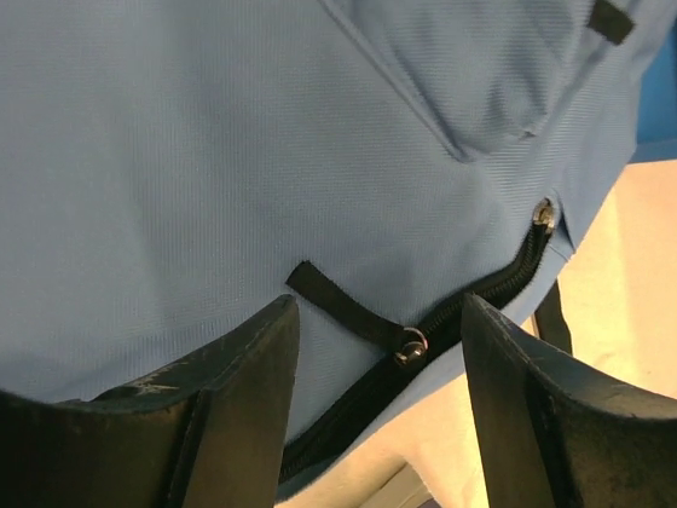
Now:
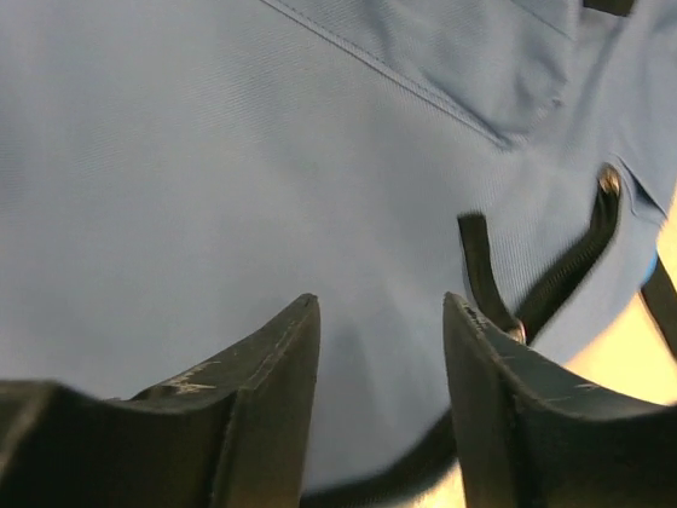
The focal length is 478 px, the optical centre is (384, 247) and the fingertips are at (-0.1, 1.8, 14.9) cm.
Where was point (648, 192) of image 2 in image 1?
[568, 228]
